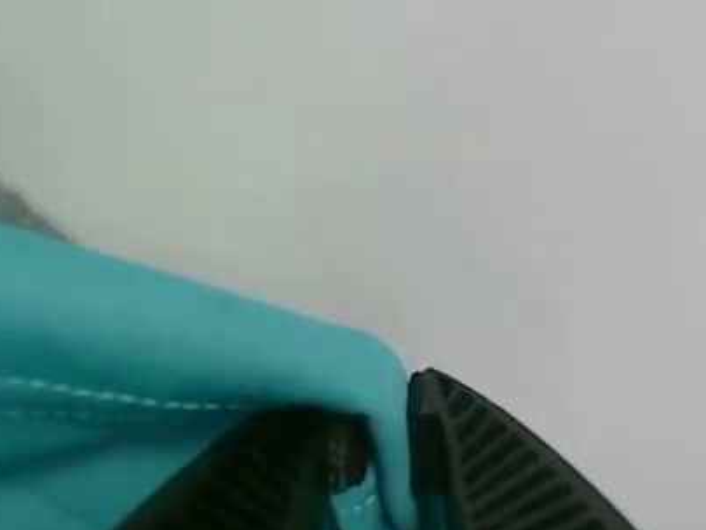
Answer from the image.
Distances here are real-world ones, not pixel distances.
pixel (152, 136) to pixel (663, 461) straight line ... 27 centimeters
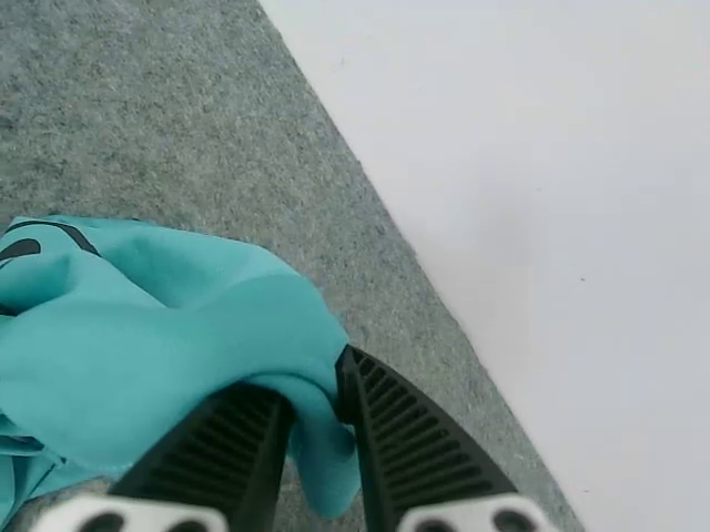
the white backdrop at pixel (534, 166) to pixel (528, 251) straight line ... 7 centimeters
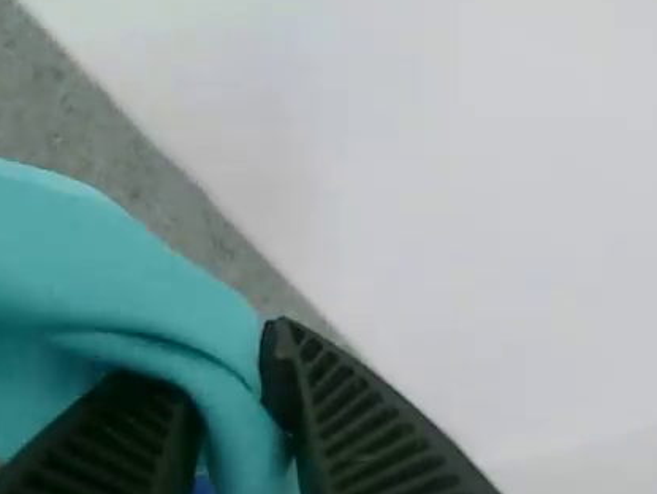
pixel (209, 78) to pixel (255, 171) straight line ... 8 centimeters
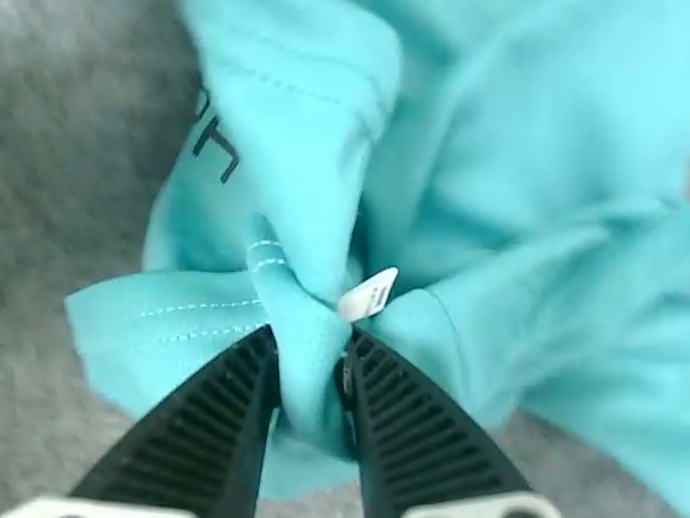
pixel (547, 32) to pixel (332, 254) straight line ... 11 centimeters
